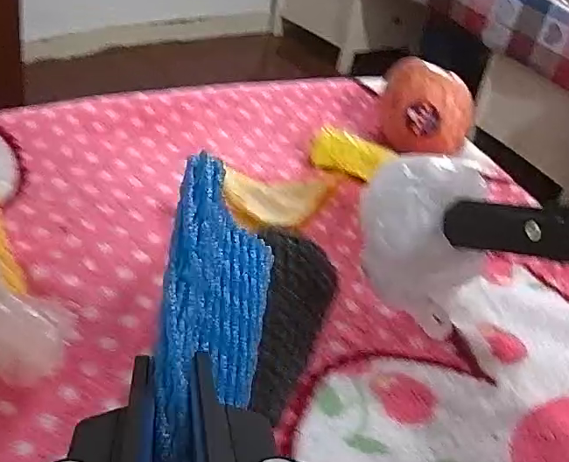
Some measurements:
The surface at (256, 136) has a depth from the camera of 39.4 cm.
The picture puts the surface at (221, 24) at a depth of 184.8 cm.
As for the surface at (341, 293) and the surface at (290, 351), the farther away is the surface at (341, 293).
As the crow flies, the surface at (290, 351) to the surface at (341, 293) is 7.4 cm.
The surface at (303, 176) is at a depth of 36.9 cm.
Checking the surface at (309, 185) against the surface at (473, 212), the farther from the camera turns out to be the surface at (309, 185).
